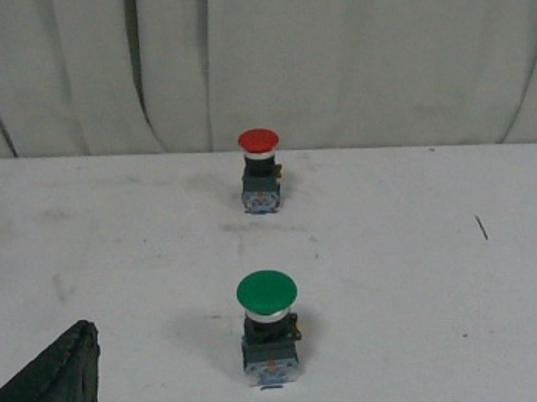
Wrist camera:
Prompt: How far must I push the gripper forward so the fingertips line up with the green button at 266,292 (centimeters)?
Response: Roughly 22.9 centimeters ahead of the tips.

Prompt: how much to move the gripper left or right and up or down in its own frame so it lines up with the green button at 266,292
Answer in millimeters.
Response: You'd move 15 millimeters to the left and 186 millimeters down.

